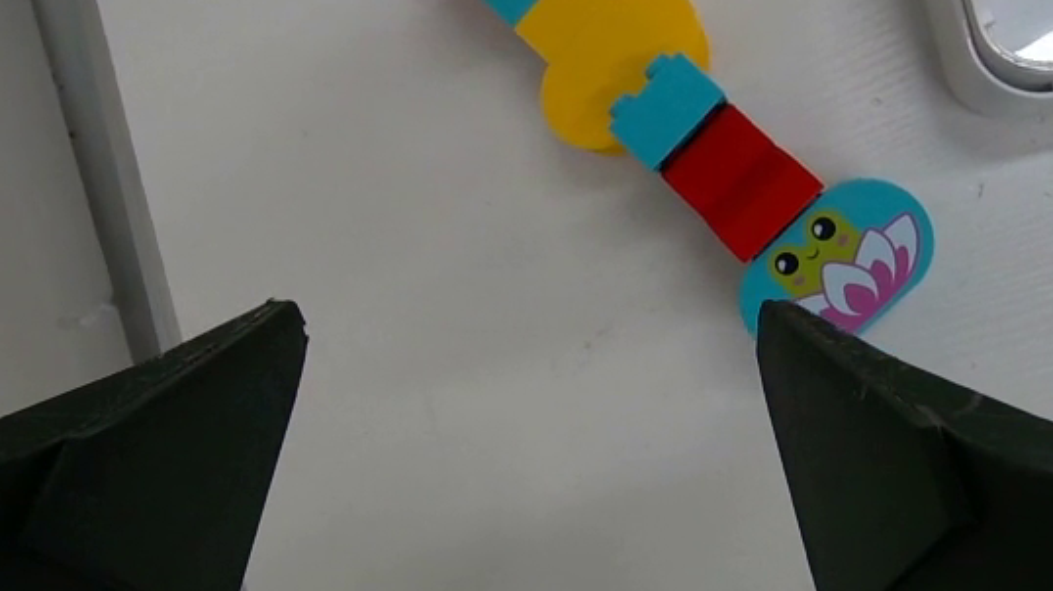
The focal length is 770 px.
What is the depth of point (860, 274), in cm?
22.6
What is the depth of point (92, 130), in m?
0.493
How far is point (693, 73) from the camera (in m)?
0.223
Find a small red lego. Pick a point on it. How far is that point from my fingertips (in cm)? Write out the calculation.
Where the fingertips would meet: pixel (523, 317), depth ≈ 14.9 cm
Small red lego: pixel (736, 179), depth ≈ 23.2 cm
Ahead = object depth - fingertip depth = 23.2 - 14.9 = 8.3 cm
Right of the fingertips ≈ 6.1 cm
Down from the fingertips ≈ -3.3 cm
Total distance = √(ahead² + right² + down²) = √(8.3² + 6.1² + (-3.3)²) = 10.8 cm
